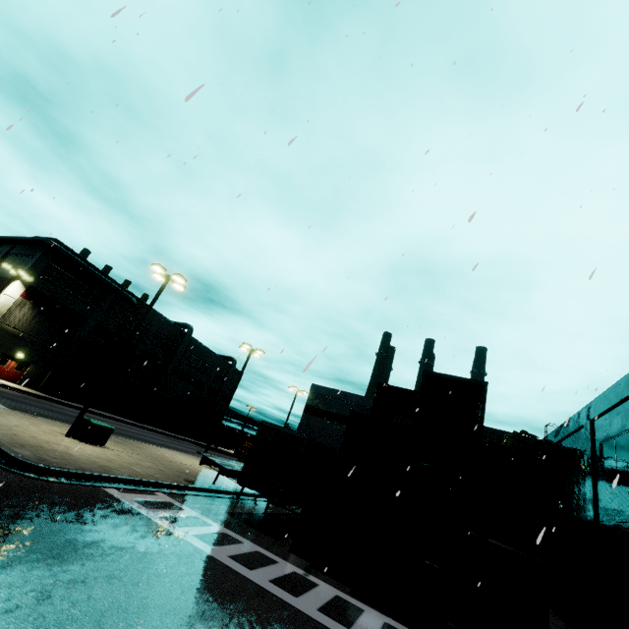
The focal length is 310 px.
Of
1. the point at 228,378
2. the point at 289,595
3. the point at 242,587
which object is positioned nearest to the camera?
the point at 242,587

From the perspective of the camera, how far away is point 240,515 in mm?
14289

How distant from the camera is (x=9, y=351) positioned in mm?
32219

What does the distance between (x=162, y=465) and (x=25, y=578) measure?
14.4 meters

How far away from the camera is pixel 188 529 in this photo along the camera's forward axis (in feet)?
32.3

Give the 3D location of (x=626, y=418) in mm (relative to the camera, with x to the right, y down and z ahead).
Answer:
(14247, 4734, 14359)

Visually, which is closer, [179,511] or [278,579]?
[278,579]

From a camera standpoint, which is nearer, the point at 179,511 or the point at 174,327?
the point at 179,511

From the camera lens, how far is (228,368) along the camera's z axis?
62781 millimetres

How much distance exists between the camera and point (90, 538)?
6.93 metres

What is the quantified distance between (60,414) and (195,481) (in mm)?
16388

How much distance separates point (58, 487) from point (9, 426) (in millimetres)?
6737

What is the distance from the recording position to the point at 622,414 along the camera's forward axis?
1475 cm

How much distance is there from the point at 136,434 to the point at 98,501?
83.6ft

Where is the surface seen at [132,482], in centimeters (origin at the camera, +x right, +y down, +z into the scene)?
(-704, 647, 1214)

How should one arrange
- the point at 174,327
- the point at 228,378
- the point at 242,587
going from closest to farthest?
the point at 242,587
the point at 174,327
the point at 228,378

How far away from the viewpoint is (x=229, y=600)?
6492 mm

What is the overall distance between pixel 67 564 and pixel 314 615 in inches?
210

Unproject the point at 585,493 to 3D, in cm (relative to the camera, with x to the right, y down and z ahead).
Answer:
(1507, 998, 1750)

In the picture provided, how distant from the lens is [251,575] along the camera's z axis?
321 inches

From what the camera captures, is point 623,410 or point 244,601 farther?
point 623,410

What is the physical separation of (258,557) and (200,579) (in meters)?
3.31

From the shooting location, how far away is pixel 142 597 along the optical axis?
18.1ft
